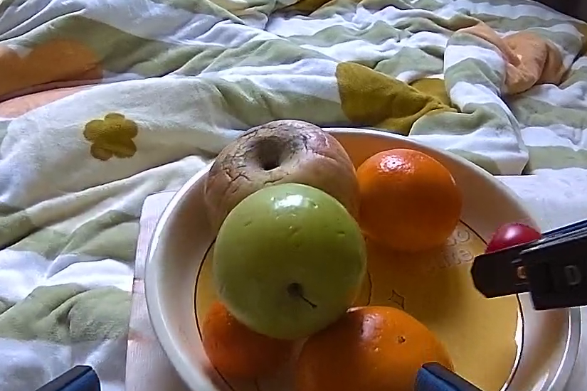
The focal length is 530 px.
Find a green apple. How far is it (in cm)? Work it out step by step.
Position in the image: (289, 256)
Edges: (233, 315), (342, 206)
Apparent span = √((342 - 233)² + (315 - 206)²) = 154 px
Real span ≈ 5.2 cm
Depth = focal length × real span / apparent span = 530 × 5.2 / 154 = 17.9 cm
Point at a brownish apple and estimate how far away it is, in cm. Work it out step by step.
Position in the image: (282, 150)
Edges: (205, 180), (352, 165)
Apparent span = √((352 - 205)² + (180 - 165)²) = 148 px
Real span ≈ 6.4 cm
Depth = focal length × real span / apparent span = 530 × 6.4 / 148 = 22.9 cm
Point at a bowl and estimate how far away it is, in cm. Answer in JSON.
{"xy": [506, 345], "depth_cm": 22.3}
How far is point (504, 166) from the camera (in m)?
0.535
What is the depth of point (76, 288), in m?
0.465
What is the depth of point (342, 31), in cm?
87.6
